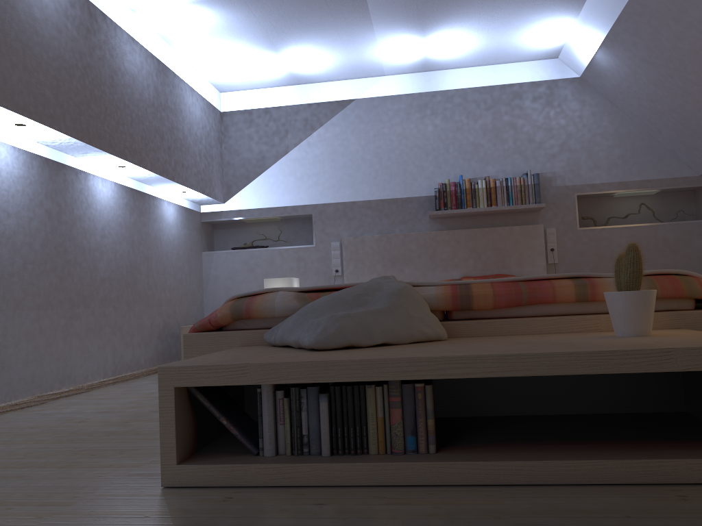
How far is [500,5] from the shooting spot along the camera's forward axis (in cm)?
408

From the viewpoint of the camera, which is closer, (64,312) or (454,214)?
(64,312)

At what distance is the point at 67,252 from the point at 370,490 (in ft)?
8.76

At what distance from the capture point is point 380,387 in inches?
61.0

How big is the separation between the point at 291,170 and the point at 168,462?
403 centimetres

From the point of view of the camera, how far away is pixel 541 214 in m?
5.01

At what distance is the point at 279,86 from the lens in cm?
539

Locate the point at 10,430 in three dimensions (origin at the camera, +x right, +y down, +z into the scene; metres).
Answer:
(-1.36, 0.67, 2.43)

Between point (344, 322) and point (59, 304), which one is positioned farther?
point (59, 304)

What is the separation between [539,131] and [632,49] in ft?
3.43

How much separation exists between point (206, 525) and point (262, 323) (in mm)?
1110

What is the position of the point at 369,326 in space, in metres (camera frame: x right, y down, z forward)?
(0.06, 0.19, 1.85)

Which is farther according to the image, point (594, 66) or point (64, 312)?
point (594, 66)

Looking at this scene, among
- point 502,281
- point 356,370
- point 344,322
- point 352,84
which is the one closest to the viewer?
point 356,370

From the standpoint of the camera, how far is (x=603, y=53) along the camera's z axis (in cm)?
445

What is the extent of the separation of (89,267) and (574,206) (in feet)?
12.1

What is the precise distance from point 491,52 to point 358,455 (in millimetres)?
4120

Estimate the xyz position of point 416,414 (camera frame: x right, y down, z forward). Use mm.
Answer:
(166, 384, 1538)

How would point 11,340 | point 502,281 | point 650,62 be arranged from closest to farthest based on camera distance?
point 502,281
point 11,340
point 650,62

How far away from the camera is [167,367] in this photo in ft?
5.09

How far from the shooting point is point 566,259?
16.3ft

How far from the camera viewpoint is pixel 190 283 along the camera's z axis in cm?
513

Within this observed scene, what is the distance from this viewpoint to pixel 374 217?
5.21 metres
